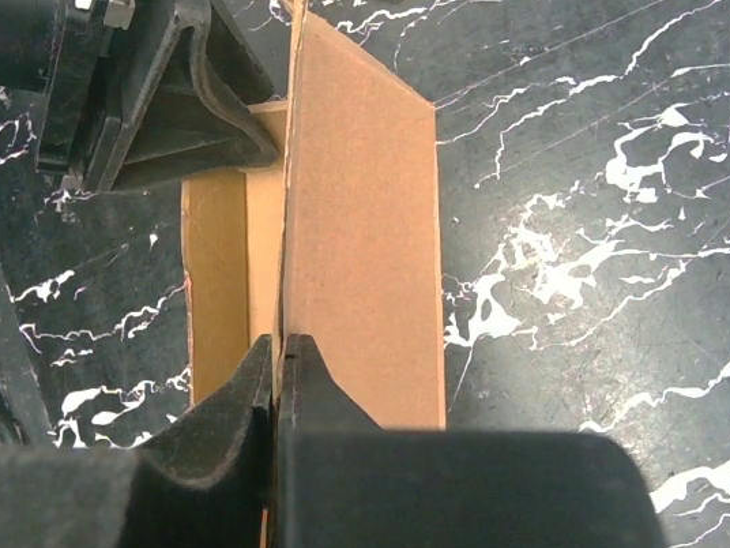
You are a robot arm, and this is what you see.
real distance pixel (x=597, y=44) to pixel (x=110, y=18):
20.7 centimetres.
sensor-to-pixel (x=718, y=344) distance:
25.3 centimetres.
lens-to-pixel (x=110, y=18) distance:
14.8 centimetres.
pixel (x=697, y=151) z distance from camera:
25.7 centimetres.
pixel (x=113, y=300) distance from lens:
30.6 centimetres.
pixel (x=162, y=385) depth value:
29.9 centimetres.
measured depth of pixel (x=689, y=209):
25.7 centimetres.
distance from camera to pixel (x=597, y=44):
26.6 centimetres.
